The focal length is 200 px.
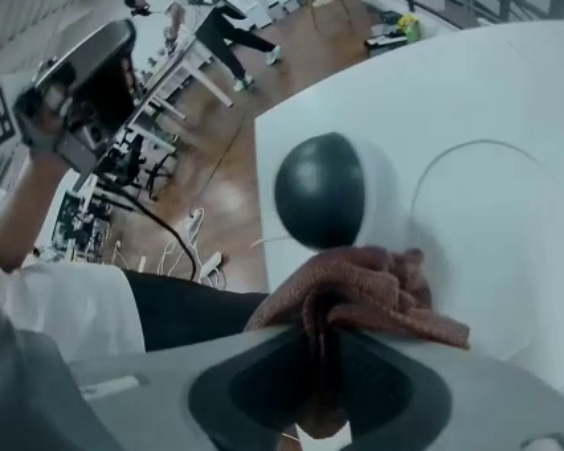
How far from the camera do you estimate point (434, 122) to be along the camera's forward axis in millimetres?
155

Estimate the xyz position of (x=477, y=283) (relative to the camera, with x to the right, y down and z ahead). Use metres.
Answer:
(0.157, 0.050, 0.113)

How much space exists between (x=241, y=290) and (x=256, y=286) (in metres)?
0.125

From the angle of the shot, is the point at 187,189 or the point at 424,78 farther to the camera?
the point at 187,189

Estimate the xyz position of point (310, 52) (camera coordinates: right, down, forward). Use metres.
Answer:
(0.212, -1.826, 1.708)

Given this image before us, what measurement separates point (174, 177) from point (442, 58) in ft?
8.911

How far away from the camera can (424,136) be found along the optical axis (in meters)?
0.159

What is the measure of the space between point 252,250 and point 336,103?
115.5cm

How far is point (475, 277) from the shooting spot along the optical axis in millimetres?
114

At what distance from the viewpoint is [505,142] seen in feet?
0.353

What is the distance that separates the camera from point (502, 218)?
0.108m

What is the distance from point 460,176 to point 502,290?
10.9 cm

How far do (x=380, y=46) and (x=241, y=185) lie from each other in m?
1.573

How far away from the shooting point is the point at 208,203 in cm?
175.9

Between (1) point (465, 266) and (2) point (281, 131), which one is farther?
(2) point (281, 131)

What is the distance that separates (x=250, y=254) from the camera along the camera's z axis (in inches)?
51.50

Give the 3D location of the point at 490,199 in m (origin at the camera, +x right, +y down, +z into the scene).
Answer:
(0.180, -0.024, 0.116)

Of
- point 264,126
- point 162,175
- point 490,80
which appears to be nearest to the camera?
point 490,80

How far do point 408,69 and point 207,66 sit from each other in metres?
4.817

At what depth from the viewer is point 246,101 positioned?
1988 millimetres

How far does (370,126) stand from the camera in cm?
19.8

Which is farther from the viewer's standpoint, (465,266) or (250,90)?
(250,90)

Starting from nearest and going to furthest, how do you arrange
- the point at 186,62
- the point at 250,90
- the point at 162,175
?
the point at 186,62
the point at 250,90
the point at 162,175
